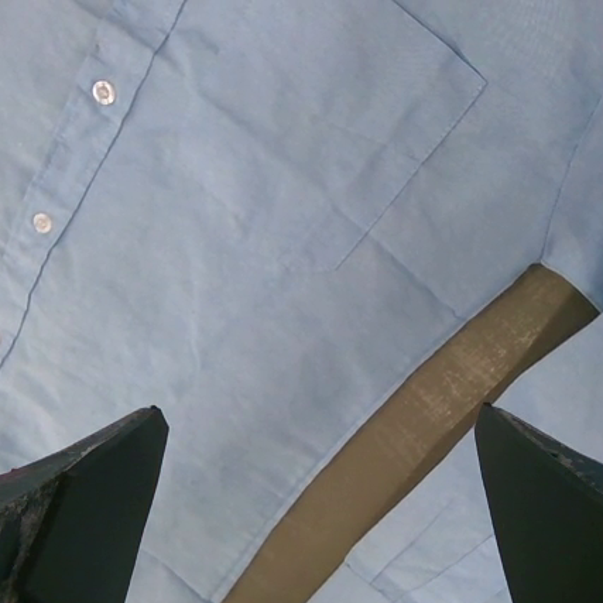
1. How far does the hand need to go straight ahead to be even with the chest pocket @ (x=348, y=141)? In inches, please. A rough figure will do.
7
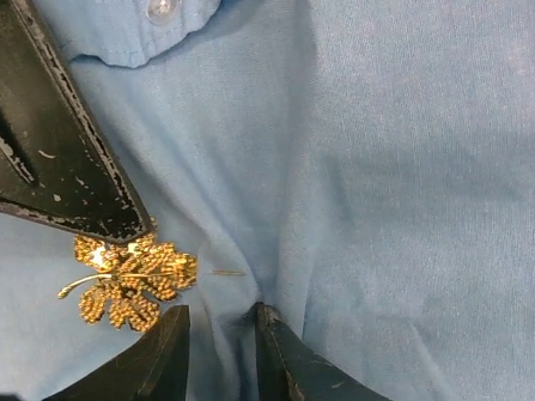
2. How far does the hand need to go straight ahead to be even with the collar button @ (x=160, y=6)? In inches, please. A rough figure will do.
3
